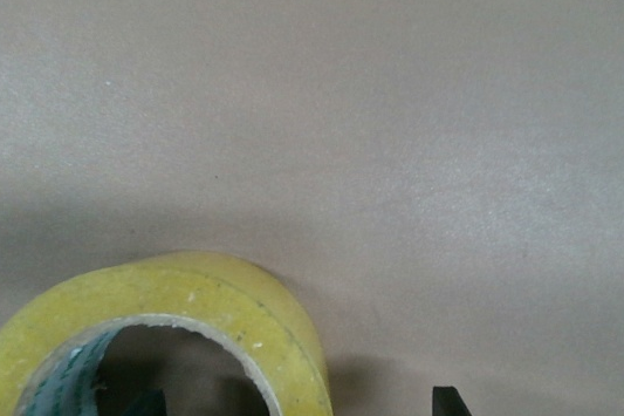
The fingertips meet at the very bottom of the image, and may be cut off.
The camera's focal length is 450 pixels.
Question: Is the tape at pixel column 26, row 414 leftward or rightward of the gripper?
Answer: left

